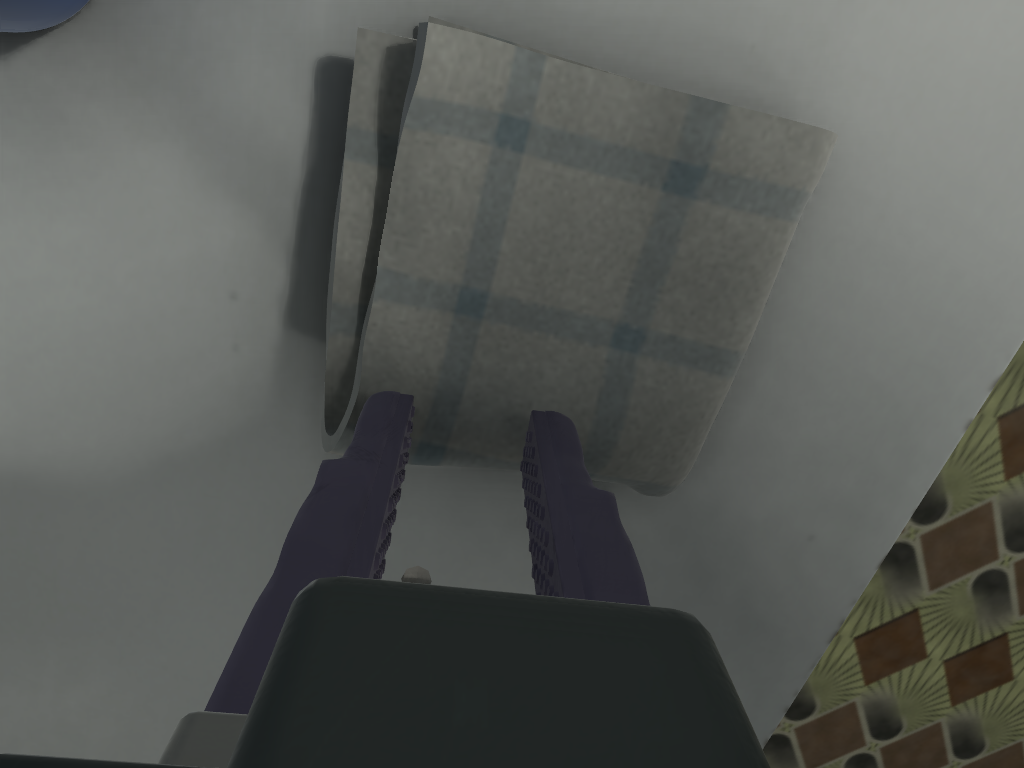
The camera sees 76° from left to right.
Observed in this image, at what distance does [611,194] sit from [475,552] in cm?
12.8

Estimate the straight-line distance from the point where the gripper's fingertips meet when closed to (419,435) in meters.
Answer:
0.01

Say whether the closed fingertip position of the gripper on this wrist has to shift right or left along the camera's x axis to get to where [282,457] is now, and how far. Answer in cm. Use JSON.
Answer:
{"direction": "left", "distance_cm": 6.2}

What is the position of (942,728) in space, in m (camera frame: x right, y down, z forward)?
(1.025, 0.820, 1.574)

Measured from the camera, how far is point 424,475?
0.22 metres

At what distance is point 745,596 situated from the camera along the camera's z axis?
0.24 m

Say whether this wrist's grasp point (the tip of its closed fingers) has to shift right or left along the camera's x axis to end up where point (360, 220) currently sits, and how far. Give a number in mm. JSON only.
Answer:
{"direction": "left", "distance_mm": 28}

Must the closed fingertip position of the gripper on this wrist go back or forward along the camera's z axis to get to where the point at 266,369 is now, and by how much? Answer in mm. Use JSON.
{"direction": "forward", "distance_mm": 32}

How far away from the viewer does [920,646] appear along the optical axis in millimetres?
1475

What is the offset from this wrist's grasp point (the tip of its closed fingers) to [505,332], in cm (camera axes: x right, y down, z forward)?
(0.9, -2.6, 1.1)

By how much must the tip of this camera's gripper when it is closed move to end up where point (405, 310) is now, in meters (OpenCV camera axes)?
(-0.017, -0.031, 0.003)

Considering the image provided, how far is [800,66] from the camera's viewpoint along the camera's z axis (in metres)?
0.18

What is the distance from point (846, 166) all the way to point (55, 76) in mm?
212

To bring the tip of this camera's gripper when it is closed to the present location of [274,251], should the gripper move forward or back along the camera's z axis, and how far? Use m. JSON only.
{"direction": "forward", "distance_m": 0.019}

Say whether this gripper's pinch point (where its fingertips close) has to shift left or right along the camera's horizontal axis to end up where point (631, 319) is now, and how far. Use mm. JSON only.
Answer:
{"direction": "right", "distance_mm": 43}

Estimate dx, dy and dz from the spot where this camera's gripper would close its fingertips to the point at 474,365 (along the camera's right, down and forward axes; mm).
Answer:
(1, -17, 12)

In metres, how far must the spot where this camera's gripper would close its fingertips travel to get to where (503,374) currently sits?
0.02

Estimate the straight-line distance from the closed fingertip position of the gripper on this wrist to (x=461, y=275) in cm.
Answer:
4.1

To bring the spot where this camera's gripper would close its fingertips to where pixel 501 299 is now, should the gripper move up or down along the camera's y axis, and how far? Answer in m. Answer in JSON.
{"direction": "up", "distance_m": 0.035}

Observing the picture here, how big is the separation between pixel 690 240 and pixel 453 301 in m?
0.06
